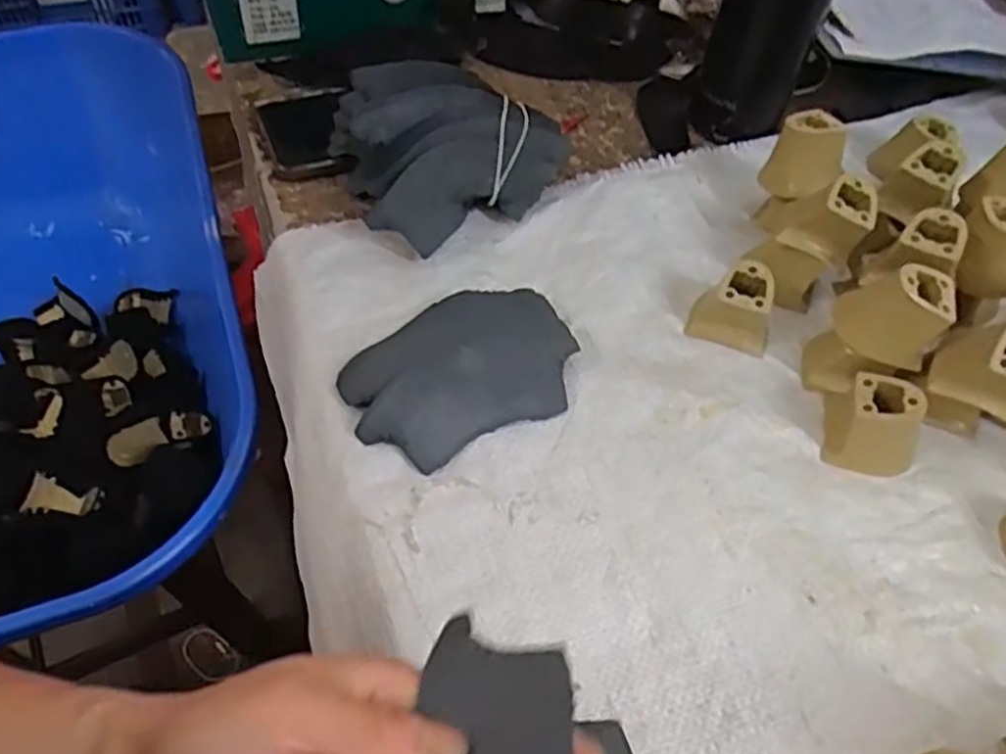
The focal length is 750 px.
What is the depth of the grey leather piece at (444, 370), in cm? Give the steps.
Edge pixels: (355, 436), (574, 337)
Physical size ~ 12.7 cm
Size in pixels = sqrt((574 - 355)**2 + (436 - 337)**2) = 240 px
Depth = focal length * physical size / size in pixels = 750 * 12.7 / 240 = 39.7 cm
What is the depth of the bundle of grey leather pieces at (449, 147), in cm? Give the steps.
Edge pixels: (339, 100), (530, 207)
Physical size ~ 13.6 cm
Size in pixels = sqrt((530 - 339)**2 + (207 - 100)**2) = 219 px
Depth = focal length * physical size / size in pixels = 750 * 13.6 / 219 = 46.6 cm
